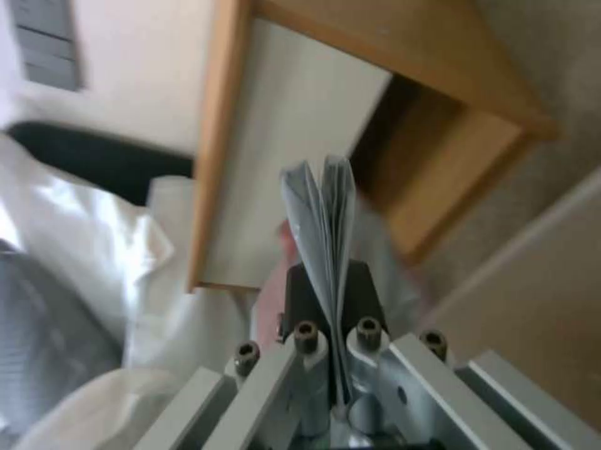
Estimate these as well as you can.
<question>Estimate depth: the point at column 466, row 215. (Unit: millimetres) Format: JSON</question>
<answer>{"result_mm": 524}</answer>
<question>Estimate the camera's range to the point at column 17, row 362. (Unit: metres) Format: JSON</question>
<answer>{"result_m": 0.537}</answer>
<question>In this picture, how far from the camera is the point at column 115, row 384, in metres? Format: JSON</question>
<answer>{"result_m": 0.404}</answer>
